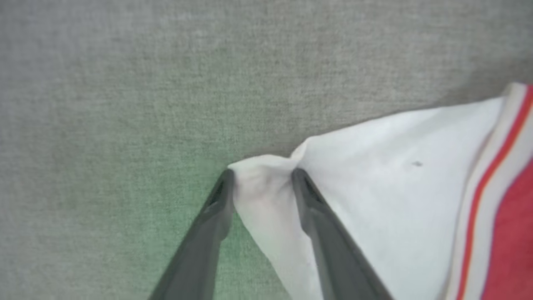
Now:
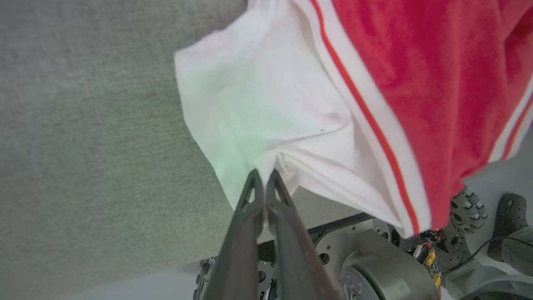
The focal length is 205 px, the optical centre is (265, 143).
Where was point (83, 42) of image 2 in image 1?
out of view
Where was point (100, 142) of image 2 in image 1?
out of view
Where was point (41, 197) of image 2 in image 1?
out of view
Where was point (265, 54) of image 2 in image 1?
out of view
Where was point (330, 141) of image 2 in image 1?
out of view
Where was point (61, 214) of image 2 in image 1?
out of view
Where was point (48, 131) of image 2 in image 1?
out of view
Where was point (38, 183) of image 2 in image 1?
out of view
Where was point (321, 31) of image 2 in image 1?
out of view
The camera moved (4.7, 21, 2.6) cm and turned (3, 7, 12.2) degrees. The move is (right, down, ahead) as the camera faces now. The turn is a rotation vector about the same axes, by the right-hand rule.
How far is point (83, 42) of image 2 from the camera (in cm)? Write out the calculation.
In image 1: out of view, so can't triangulate
Depth ≈ 9.2 cm
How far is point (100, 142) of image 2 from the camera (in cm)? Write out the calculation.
In image 1: out of view, so can't triangulate
Depth ≈ 10.5 cm
